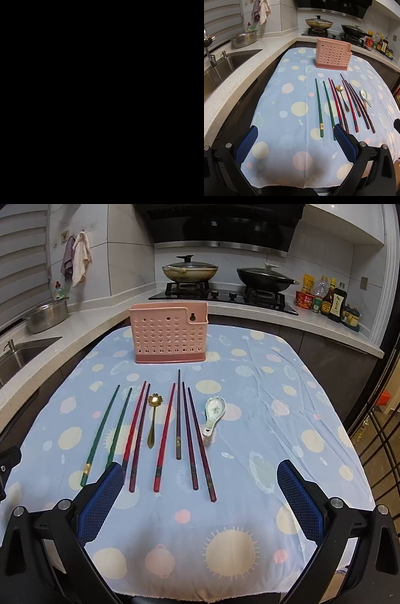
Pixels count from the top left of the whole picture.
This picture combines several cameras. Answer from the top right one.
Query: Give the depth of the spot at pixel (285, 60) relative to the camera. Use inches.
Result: The estimated depth of the spot at pixel (285, 60) from the camera is 18.9 in.
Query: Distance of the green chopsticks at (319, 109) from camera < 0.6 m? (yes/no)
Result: Yes
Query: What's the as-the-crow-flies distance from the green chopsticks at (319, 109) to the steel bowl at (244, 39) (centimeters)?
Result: From the green chopsticks at (319, 109) to the steel bowl at (244, 39) it is 77.6 cm.
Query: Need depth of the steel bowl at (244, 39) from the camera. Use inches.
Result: The distance from the camera to the steel bowl at (244, 39) is 21.3 in.
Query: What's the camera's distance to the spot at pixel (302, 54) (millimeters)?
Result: The camera is separated from the spot at pixel (302, 54) by 548 mm.
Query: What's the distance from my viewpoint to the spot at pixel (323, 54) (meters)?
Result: From the lens, the spot at pixel (323, 54) is about 0.388 m away.
